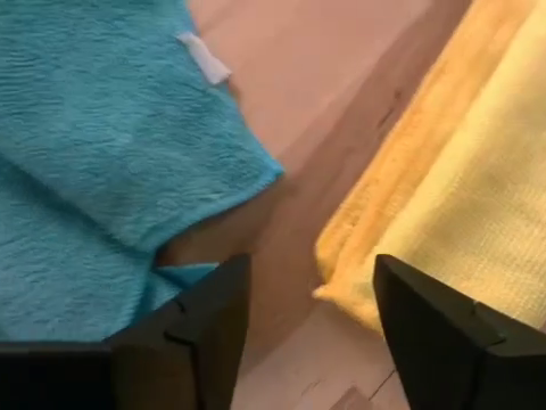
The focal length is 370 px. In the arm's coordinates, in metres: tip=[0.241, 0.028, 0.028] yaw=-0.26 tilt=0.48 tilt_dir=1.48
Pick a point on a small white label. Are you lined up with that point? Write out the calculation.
Small white label: at (201, 57)
Going straight down, the gripper lands at: (320, 268)
Gap right in the image ≈ -0.050 m
Gap up in the image ≈ 0.090 m
Image right, in the arm's axes = (cos(yaw), sin(yaw)) = (cos(-0.26), sin(-0.26)) = (0.966, -0.257)
Image up, in the arm's axes = (-sin(yaw), cos(yaw)) = (0.257, 0.966)
Move = gap right × image right + gap up × image up = -0.050 × (0.966, -0.257) + 0.090 × (0.257, 0.966) = (-0.025, 0.100) m
New position = tip + move = (0.241, 0.028) + (-0.025, 0.100) = (0.216, 0.128) m
Length of the move = √((-0.025)² + 0.100²) = 0.103 m
Lined up (within 0.02 m)? 0.103 ≥ 0.02, so no
